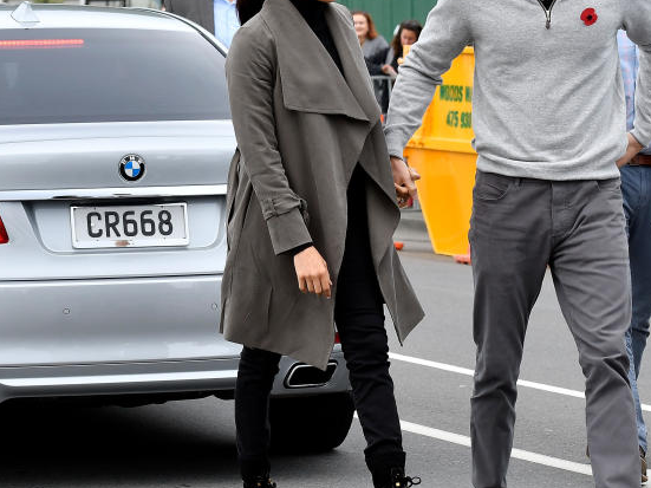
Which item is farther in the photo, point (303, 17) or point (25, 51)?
point (25, 51)

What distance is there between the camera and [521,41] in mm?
5826

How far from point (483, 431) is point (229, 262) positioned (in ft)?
2.97

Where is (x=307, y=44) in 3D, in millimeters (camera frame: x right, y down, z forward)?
(-51, -572, 5773)

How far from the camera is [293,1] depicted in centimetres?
585

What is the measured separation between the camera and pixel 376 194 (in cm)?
585

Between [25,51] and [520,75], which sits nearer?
[520,75]

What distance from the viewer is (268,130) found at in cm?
571

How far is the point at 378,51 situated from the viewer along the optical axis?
70.9 ft

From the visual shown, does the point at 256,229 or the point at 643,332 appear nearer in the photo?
the point at 256,229

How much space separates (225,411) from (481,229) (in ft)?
9.40

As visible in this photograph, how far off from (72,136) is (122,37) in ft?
3.25

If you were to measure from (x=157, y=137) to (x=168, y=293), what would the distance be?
552mm

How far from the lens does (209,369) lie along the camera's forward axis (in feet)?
22.1

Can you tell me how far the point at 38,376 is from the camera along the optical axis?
6.60 metres

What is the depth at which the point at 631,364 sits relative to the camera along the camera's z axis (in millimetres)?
6390

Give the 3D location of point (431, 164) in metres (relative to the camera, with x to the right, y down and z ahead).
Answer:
(0.82, -0.61, 15.52)

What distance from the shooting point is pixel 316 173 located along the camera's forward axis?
5.71m

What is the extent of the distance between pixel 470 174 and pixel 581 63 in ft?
29.6

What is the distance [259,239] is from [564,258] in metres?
0.90

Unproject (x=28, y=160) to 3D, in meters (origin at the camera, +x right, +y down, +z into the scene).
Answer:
(-0.97, -0.28, 6.66)
